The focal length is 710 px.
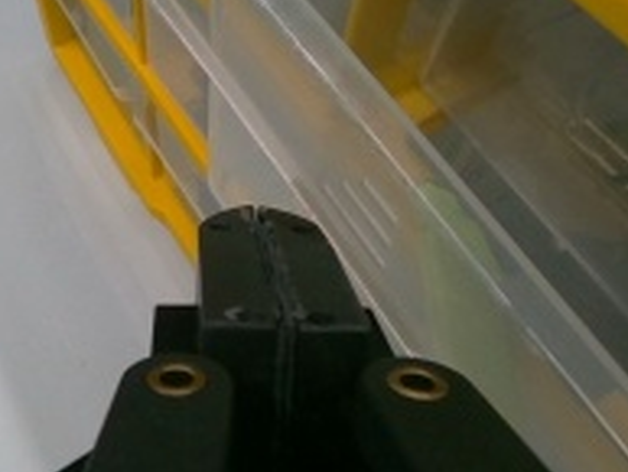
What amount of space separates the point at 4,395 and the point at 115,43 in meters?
0.189

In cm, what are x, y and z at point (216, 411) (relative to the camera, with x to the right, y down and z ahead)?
(-0.9, 1.7, 6.8)

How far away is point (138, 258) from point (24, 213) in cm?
7.7

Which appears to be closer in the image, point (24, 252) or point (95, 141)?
point (24, 252)

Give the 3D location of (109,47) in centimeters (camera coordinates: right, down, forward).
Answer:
(-9.9, -9.2, 33.1)

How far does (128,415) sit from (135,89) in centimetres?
27.9

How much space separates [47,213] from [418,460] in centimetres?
38.0

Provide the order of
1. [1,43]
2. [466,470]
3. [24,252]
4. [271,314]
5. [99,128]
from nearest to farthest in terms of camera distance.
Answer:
[466,470] < [271,314] < [24,252] < [99,128] < [1,43]

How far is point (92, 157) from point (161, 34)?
165 mm

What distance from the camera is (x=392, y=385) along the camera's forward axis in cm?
7.6

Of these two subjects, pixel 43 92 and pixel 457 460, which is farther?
pixel 43 92

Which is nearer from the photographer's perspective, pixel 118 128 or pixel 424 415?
pixel 424 415

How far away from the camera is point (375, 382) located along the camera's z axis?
0.076 meters

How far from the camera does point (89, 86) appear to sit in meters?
0.423

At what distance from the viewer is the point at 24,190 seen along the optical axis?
1.341 ft

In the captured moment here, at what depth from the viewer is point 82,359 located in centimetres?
36.5

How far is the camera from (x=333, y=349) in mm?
83

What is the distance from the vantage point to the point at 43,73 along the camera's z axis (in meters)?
0.452

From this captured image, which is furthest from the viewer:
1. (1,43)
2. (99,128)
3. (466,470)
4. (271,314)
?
(1,43)

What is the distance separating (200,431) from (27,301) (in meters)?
0.345

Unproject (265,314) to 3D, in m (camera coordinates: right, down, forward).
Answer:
(-0.006, 0.009, 0.084)

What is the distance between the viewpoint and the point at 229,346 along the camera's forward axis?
0.081 meters

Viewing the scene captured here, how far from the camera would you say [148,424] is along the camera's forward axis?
6.4cm
